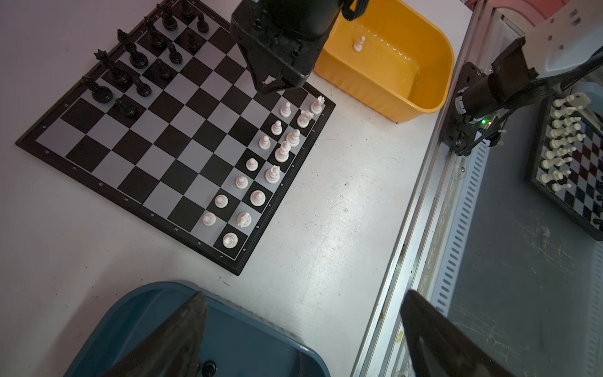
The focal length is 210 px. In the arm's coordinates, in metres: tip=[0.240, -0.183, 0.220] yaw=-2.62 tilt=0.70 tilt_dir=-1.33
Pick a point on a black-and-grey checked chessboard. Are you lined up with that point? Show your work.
Black-and-grey checked chessboard: at (160, 161)
Going straight down, the gripper lands at: (265, 256)
Error right in the picture ~ -0.137 m
Error up in the picture ~ 0.113 m
Picture right, in the arm's axes = (cos(yaw), sin(yaw)) = (cos(-2.62), sin(-2.62)) = (-0.867, -0.498)
Picture up, in the arm's axes = (-sin(yaw), cos(yaw)) = (0.498, -0.867)
Move = error right * picture right + error up * picture up = -0.137 * (-0.867, -0.498) + 0.113 * (0.498, -0.867) = (0.175, -0.030) m
Target = tip + move = (0.240, -0.183) + (0.175, -0.030) = (0.415, -0.213) m
Distance to move = sqrt(0.175**2 + (-0.030)**2) = 0.178 m
Lined up (within 0.02 m)? 0.178 >= 0.02, so no
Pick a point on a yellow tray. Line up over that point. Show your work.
Yellow tray: at (396, 76)
Going straight down, the gripper lands at: (265, 256)
Error right in the picture ~ 0.239 m
Error up in the picture ~ 0.304 m
Picture right, in the arm's axes = (cos(yaw), sin(yaw)) = (cos(-2.62), sin(-2.62)) = (-0.867, -0.498)
Picture up, in the arm's axes = (-sin(yaw), cos(yaw)) = (0.498, -0.867)
Move = error right * picture right + error up * picture up = 0.239 * (-0.867, -0.498) + 0.304 * (0.498, -0.867) = (-0.056, -0.383) m
Target = tip + move = (0.240, -0.183) + (-0.056, -0.383) = (0.184, -0.566) m
Distance to move = sqrt((-0.056)**2 + (-0.383)**2) = 0.387 m
Lined up to begin with (within 0.02 m)? 0.387 >= 0.02, so no
